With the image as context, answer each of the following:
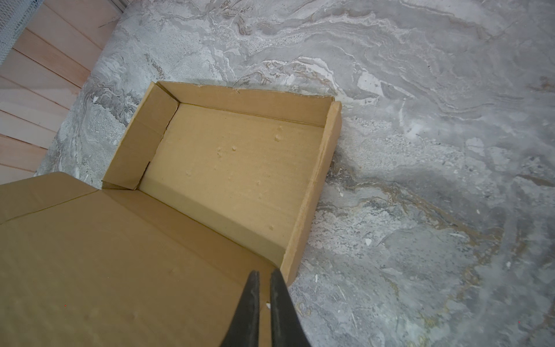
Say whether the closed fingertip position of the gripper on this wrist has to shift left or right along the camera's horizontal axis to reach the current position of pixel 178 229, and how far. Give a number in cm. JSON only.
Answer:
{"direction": "left", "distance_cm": 9.8}

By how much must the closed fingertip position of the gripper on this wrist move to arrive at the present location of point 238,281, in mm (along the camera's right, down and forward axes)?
(-21, 41, 76)

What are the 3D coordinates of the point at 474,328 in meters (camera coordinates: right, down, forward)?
(0.154, 0.107, 0.141)

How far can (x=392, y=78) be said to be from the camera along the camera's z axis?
0.214 meters

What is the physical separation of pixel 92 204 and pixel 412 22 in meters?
0.433

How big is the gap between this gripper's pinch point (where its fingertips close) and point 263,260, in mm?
121

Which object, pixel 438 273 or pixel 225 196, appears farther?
pixel 225 196

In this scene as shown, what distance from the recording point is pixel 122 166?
291 mm

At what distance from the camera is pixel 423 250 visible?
16.4cm

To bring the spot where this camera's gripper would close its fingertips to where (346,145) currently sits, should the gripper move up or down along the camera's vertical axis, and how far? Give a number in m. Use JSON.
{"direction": "up", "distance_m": 0.076}

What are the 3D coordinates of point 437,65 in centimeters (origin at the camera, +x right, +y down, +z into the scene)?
(18.0, -10.1, 20.1)

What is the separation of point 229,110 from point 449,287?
29.3 centimetres

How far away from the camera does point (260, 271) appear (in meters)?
0.188

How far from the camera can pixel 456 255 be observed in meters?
0.156

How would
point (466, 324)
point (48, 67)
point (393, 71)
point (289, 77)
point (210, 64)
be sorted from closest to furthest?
point (466, 324), point (393, 71), point (289, 77), point (210, 64), point (48, 67)

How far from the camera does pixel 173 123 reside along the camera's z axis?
13.05 inches

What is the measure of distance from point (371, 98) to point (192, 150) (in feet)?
0.806

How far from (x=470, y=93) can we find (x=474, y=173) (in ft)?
0.240

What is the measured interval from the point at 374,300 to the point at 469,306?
6.3 cm

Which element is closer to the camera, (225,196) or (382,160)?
(382,160)

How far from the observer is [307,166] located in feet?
0.725

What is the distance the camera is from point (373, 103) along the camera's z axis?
21.5cm

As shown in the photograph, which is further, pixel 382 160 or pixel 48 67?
pixel 48 67

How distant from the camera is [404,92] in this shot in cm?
20.6

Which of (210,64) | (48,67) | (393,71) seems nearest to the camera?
(393,71)

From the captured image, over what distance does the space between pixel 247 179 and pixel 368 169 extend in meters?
0.138

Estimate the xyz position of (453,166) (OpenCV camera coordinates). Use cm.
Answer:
(16.9, -0.3, 17.2)
